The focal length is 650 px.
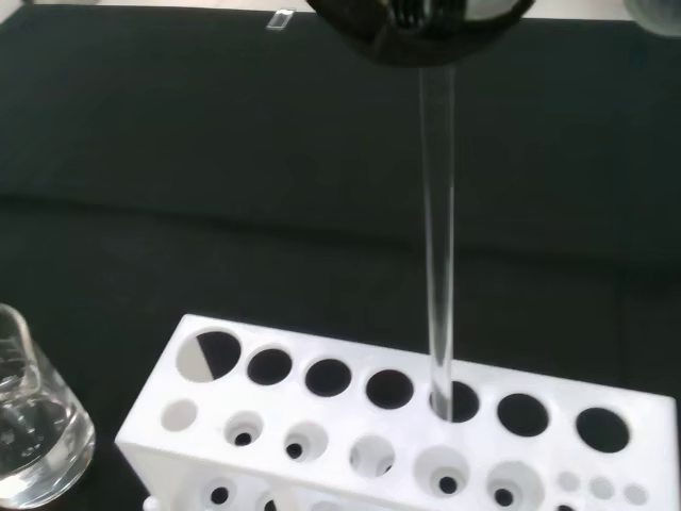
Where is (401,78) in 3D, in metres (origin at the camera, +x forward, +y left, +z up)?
(0.620, -0.055, 0.170)

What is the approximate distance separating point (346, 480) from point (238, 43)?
1.810ft

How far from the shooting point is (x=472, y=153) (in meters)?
0.534

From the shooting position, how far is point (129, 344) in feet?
1.402

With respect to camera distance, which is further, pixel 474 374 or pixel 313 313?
pixel 313 313

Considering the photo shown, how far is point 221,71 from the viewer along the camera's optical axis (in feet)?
2.157

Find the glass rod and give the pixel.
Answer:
[437, 225]

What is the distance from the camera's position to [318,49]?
2.209ft

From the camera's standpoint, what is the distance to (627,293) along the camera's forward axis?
0.423 meters

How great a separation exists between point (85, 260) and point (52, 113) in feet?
0.722

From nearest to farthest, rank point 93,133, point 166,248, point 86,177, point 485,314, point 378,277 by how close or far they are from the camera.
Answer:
point 485,314 → point 378,277 → point 166,248 → point 86,177 → point 93,133

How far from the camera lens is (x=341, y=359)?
11.84 inches

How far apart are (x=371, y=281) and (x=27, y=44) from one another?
53.6 centimetres

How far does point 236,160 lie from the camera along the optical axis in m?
0.555

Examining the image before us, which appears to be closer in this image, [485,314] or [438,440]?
[438,440]

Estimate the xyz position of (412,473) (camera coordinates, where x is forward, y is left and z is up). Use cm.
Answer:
(26.0, -2.7, -8.6)

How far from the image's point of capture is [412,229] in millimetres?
480

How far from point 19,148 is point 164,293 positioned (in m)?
0.249
